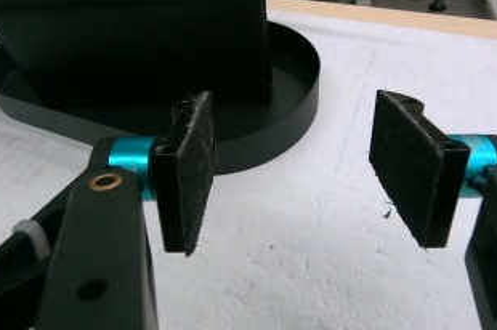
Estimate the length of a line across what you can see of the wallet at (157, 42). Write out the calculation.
Physical span ≈ 18.6 cm
Edge pixels: (5, 48), (268, 38)
Span in the image = √((268 − 5)² + (48 − 38)²) = 263 px
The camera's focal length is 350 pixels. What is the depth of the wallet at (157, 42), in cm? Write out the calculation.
Depth = focal length × physical span / span in the image = 350 × 18.6 / 263 = 24.8 cm
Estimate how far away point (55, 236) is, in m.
0.074
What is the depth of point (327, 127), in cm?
24.6
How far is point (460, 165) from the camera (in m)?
0.075
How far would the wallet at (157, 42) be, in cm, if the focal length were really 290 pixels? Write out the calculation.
Depth = focal length × physical span / span in the image = 290 × 18.6 / 263 = 20.5 cm
